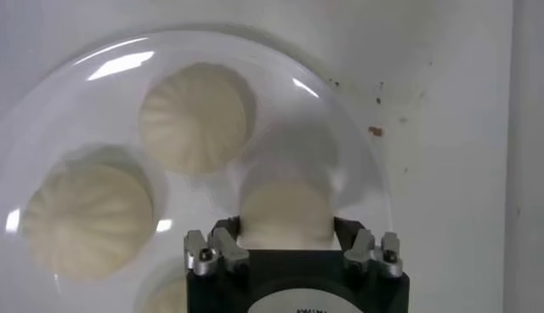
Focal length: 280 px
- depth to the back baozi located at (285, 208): 23 cm
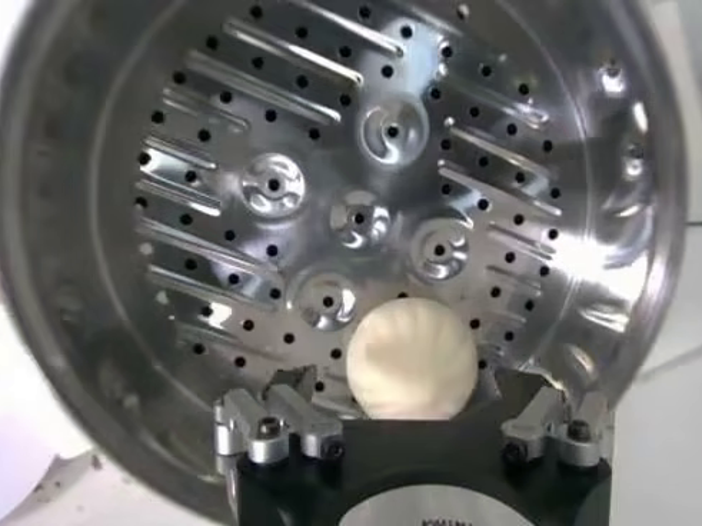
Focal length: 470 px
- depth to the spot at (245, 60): 25 cm
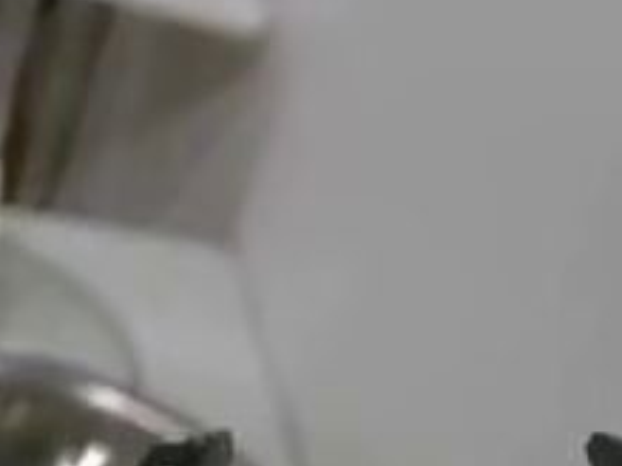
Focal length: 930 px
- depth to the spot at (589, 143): 47 cm
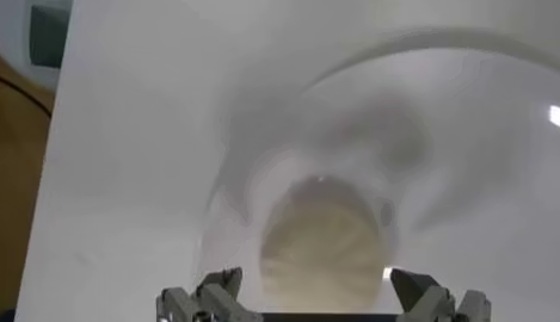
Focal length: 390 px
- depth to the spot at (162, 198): 29 cm
